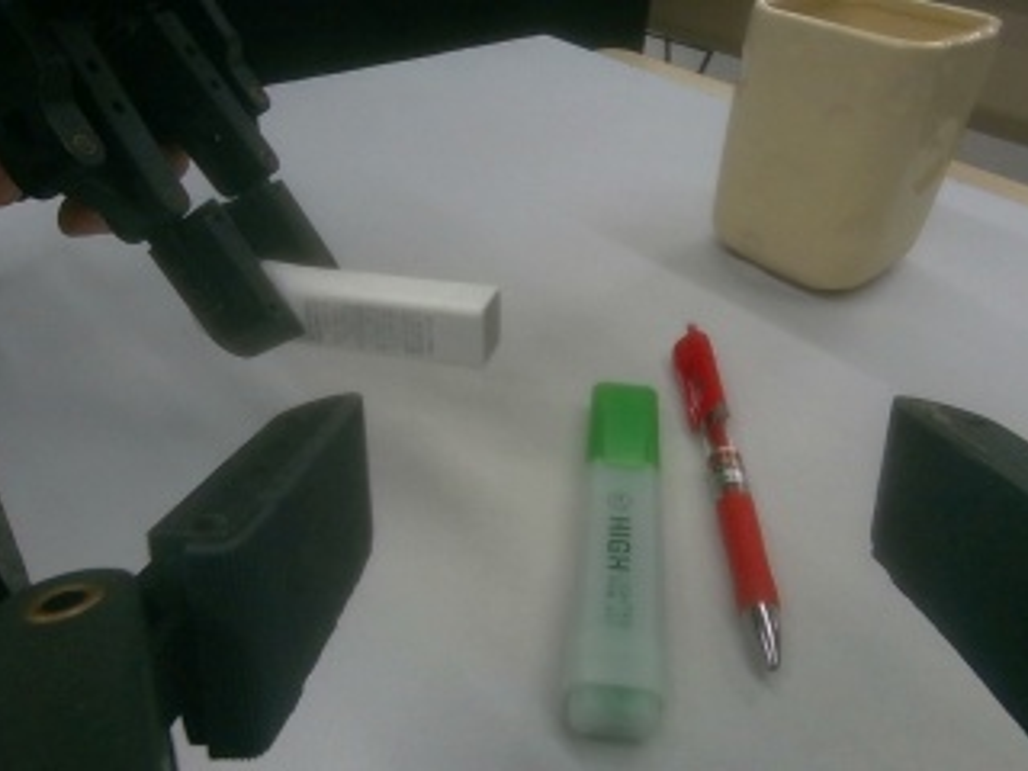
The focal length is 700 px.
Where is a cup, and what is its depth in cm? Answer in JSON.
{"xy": [862, 69], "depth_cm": 26.0}
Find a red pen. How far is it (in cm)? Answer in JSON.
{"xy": [692, 354], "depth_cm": 27.0}
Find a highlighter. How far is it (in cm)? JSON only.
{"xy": [611, 682], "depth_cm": 16.3}
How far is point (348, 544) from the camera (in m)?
0.088
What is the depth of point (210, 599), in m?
0.063
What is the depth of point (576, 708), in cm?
16.2
